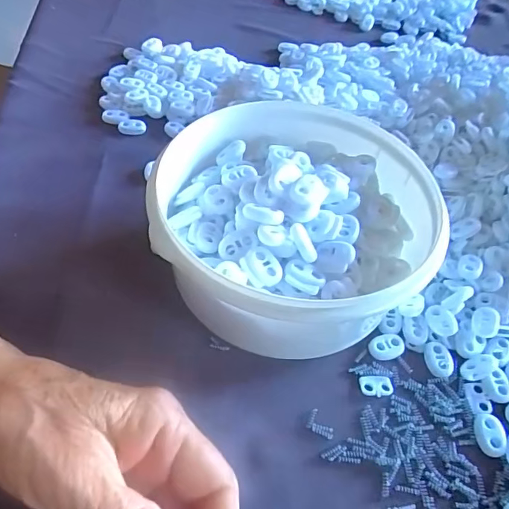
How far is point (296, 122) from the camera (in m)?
0.241
